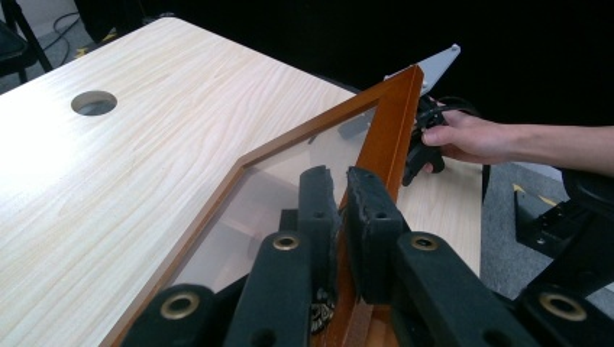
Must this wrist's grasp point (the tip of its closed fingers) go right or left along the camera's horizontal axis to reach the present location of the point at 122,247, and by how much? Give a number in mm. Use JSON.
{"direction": "left", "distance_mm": 183}

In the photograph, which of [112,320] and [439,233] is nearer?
[112,320]

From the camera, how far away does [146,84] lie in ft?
1.44

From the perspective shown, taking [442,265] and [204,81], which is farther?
[204,81]

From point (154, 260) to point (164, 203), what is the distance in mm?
64

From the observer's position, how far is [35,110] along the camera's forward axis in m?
0.37

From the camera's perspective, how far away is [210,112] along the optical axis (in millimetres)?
433

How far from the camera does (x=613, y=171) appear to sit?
0.35 metres

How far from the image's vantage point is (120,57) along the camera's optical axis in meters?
0.46

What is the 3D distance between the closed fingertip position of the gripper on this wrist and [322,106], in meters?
0.40

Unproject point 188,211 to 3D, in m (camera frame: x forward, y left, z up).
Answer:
(0.332, 0.125, -0.040)

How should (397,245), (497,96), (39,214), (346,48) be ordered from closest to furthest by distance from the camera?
(397,245) → (39,214) → (497,96) → (346,48)

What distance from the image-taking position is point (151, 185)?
0.34 meters

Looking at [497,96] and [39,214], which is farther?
[497,96]

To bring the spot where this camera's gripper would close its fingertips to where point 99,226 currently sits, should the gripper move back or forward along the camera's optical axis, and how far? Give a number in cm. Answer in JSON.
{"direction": "forward", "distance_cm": 18.6}

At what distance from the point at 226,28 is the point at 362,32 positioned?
34.1 centimetres

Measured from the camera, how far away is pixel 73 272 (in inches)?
10.63

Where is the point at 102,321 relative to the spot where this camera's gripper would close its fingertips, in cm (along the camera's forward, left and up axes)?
(14.0, 17.6, -11.3)

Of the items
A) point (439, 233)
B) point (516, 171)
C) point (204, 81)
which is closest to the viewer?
point (439, 233)

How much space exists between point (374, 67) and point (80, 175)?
22.25 inches

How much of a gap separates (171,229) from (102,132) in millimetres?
159

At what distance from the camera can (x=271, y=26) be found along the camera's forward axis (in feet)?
2.34

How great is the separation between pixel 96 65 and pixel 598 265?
2.449 feet

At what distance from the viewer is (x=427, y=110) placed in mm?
336

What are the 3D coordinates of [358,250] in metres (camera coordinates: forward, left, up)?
(0.084, -0.014, -0.021)

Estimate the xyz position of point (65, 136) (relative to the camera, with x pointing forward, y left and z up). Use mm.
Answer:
(355, 275, 42)

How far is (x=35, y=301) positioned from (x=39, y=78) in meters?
0.30
